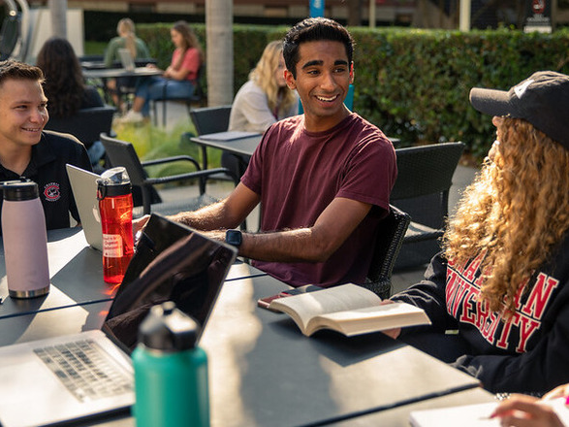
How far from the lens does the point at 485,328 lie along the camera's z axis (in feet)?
7.22

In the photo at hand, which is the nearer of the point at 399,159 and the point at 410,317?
the point at 410,317

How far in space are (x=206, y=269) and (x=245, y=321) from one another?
0.34 m

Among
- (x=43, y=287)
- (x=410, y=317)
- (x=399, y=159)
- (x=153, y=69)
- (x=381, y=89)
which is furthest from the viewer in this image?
(x=153, y=69)

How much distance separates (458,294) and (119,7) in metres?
29.1

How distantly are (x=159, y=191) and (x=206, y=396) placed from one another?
21.9ft

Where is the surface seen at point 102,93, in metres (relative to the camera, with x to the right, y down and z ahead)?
(-3.49, -2.29, 15.23)

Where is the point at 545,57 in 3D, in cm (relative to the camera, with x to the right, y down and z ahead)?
(265, -158, 797)

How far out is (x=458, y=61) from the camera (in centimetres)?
827

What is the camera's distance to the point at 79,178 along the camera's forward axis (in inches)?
108

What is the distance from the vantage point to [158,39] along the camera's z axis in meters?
17.6

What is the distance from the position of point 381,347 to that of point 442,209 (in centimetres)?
267

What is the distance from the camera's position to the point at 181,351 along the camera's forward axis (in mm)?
1133

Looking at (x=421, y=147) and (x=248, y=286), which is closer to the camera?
(x=248, y=286)

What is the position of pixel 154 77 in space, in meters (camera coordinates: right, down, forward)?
(-2.06, -2.16, 12.61)

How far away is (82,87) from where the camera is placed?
254 inches

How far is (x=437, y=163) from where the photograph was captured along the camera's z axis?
13.5 ft

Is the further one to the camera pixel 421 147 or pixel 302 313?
pixel 421 147

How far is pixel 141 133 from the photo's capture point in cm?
894

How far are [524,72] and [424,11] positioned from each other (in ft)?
29.5

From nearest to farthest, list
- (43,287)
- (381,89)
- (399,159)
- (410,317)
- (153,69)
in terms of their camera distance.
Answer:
(410,317), (43,287), (399,159), (381,89), (153,69)

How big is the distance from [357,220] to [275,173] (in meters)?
0.56

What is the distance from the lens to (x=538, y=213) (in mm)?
2038
